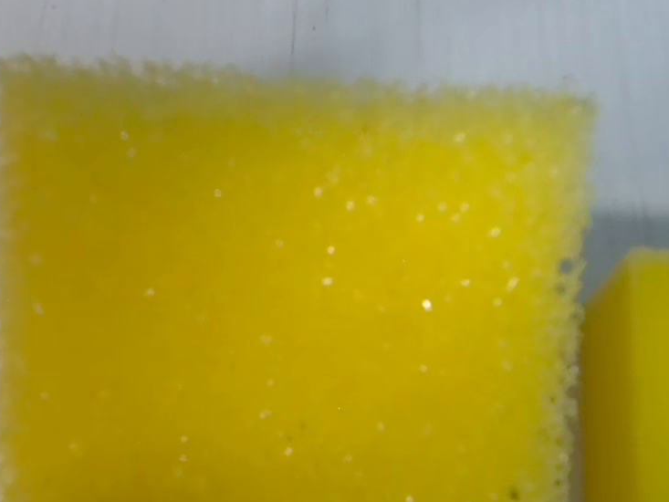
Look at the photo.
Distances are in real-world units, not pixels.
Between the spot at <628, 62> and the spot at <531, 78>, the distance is 2.5 centimeters.
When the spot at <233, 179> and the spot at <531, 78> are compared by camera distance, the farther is the spot at <531, 78>.
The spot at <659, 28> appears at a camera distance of 18.5 centimeters.
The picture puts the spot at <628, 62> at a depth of 18.0 centimeters.
